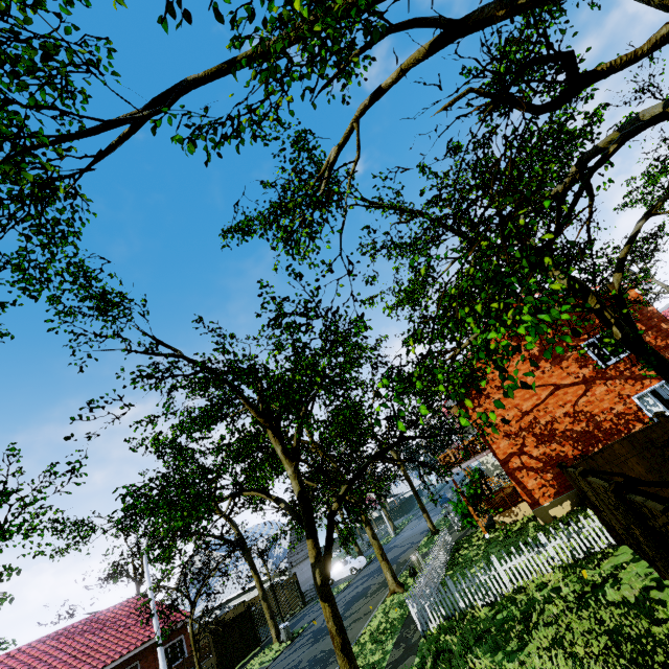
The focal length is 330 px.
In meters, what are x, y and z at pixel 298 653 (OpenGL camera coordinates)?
(-1.92, -17.04, -17.84)

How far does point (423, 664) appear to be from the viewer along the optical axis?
9609 millimetres

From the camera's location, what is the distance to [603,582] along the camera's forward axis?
877 cm

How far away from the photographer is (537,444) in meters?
16.1

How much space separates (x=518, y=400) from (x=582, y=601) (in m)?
9.59

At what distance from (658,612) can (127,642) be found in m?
29.5

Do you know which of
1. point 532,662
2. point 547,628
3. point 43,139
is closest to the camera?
point 43,139

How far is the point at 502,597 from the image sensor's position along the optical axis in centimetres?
1050

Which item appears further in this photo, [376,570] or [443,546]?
[376,570]

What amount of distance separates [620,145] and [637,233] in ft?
25.0

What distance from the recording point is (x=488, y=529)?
20.2m

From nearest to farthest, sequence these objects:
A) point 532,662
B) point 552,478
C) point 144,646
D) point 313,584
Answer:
point 532,662
point 552,478
point 144,646
point 313,584

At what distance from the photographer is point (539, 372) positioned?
55.4 ft

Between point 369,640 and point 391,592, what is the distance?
496cm

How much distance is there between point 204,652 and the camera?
23.8m

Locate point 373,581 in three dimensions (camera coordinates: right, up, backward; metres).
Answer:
(2.90, -18.28, -24.73)

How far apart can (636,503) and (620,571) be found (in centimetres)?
514

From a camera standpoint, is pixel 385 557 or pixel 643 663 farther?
pixel 385 557

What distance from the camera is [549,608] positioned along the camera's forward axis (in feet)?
29.3

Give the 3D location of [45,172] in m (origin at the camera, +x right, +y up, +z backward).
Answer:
(-6.70, 3.74, -7.75)

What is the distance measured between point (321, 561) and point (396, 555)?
24.1 m

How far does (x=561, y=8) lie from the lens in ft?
22.9

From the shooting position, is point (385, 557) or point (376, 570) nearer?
point (385, 557)
